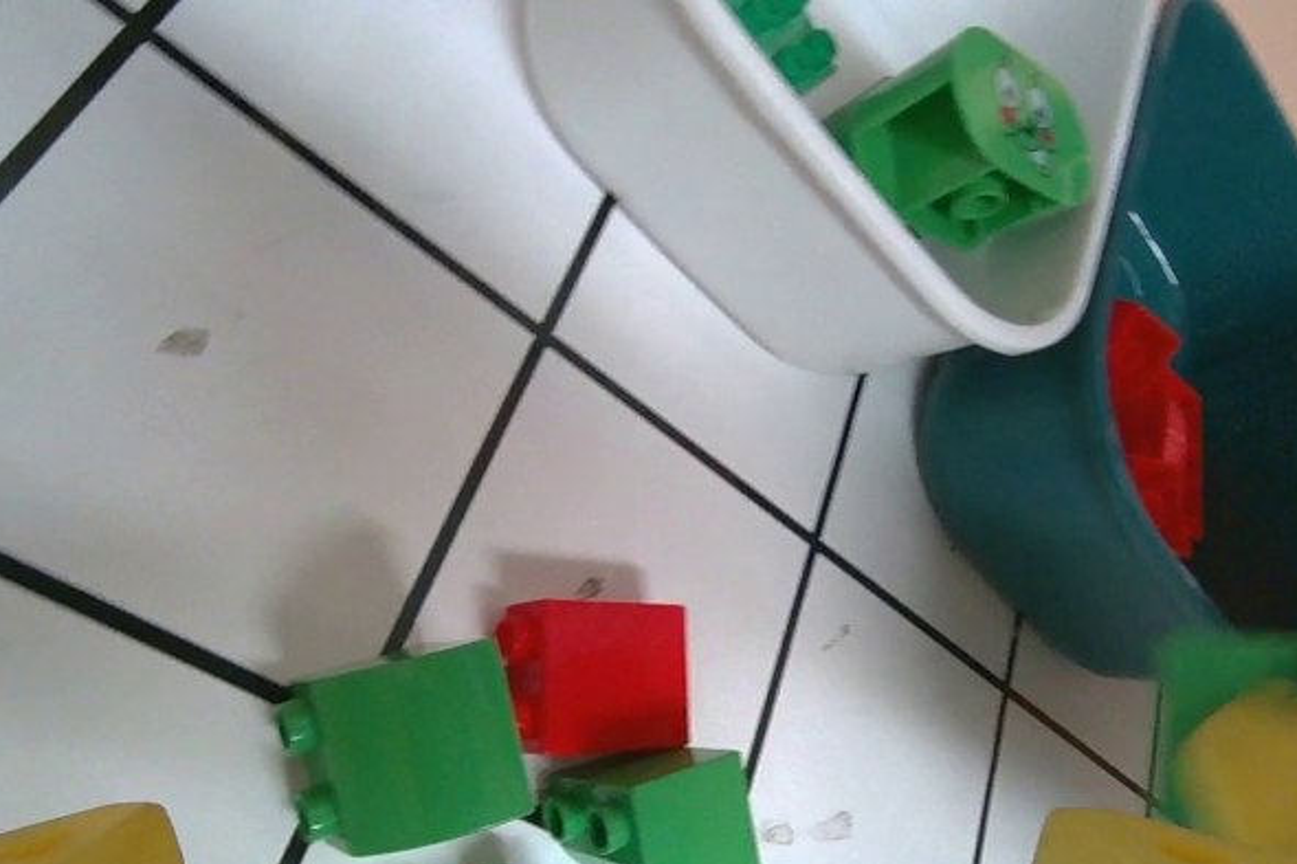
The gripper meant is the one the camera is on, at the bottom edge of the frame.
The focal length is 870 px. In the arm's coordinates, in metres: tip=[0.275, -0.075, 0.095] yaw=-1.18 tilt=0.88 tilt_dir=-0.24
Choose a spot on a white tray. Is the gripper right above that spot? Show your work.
White tray: pixel (774, 286)
Spot straight below the gripper: (376, 802)
Error right in the picture ≈ 0.094 m
Error up in the picture ≈ 0.120 m
Picture right, in the arm's axes = (cos(yaw), sin(yaw)) = (cos(-1.18), sin(-1.18)) = (0.381, -0.925)
Picture up, in the arm's axes = (-sin(yaw), cos(yaw)) = (0.925, 0.381)
Move = error right · picture right + error up · picture up = 0.094 · (0.381, -0.925) + 0.120 · (0.925, 0.381) = (0.147, -0.041) m
New position = tip + move = (0.275, -0.075) + (0.147, -0.041) = (0.422, -0.116) m
Length of the move = √(0.147² + (-0.041)²) = 0.153 m
Lined up (within 0.02 m)? 0.153 ≥ 0.02, so no
